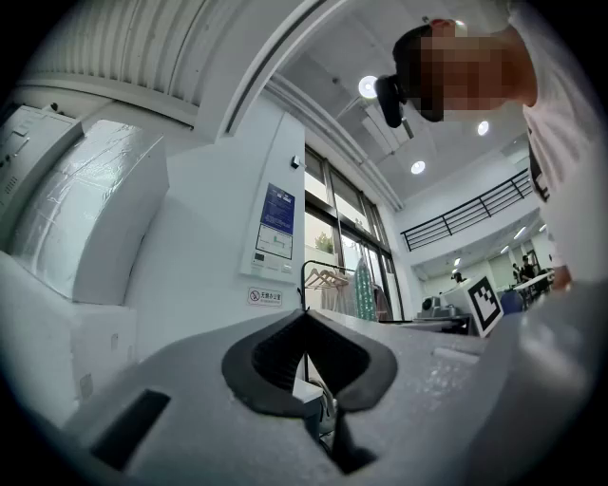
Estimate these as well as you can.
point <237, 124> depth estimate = 110 cm
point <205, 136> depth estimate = 93 cm
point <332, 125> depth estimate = 278 cm
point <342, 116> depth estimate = 294 cm
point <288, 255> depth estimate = 109 cm
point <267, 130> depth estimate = 162 cm
